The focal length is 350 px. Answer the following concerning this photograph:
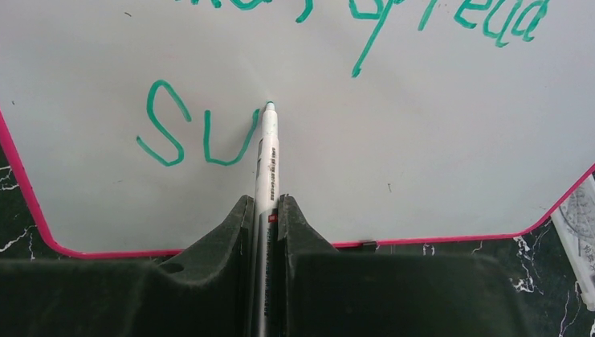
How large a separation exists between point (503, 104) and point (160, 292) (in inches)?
9.52

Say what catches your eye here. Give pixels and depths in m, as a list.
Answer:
- white marker (270, 151): 0.160 m

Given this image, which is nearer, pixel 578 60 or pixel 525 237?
pixel 578 60

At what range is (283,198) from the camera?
0.140 m

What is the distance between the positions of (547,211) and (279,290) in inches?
12.63

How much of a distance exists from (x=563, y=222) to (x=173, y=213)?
421mm

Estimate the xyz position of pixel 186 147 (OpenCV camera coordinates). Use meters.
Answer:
(-0.064, -0.012, 0.199)

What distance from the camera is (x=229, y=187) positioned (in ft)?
0.744

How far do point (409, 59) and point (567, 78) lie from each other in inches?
4.44

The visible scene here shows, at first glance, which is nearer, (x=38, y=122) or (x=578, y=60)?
(x=38, y=122)

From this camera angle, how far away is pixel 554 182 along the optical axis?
11.62 inches

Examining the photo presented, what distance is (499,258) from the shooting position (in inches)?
14.64

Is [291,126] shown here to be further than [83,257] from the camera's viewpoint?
No

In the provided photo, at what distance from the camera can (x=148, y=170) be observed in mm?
204

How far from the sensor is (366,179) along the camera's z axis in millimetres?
248

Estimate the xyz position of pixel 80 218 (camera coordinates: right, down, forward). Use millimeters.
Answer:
(-139, 32, 217)

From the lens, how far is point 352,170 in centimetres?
23.9

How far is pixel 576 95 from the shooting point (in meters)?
0.232
